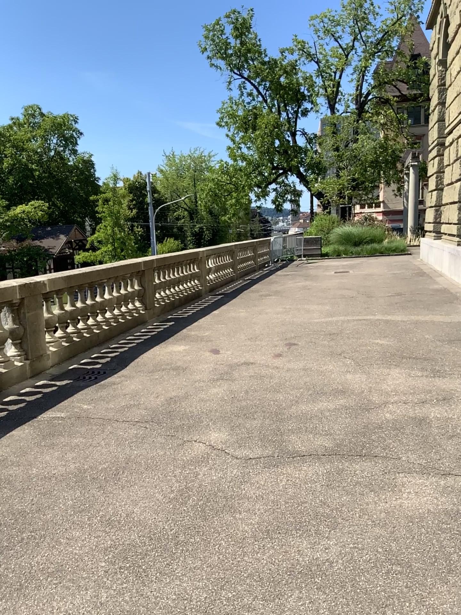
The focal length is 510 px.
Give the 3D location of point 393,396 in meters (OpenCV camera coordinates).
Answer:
(1.36, 0.79, 4.22)

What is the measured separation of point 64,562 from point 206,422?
1732 millimetres

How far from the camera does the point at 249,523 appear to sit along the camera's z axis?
8.48 feet

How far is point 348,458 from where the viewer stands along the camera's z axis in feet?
10.5

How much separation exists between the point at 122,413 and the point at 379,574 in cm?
268

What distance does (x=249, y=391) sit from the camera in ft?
15.4

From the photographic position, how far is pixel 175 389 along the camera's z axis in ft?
16.4

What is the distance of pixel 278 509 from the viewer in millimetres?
2695

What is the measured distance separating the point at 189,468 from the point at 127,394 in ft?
6.24

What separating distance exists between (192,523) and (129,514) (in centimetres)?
37

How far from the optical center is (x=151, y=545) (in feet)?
8.07

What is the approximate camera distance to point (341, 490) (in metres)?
2.84

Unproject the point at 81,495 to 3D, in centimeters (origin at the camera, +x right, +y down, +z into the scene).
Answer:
(-86, 113, 297)

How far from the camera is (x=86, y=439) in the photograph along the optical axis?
3760 millimetres

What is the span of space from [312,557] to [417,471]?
102 centimetres

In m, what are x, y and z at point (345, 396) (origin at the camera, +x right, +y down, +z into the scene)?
(0.98, 0.81, 4.33)

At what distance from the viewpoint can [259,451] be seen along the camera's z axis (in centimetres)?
339
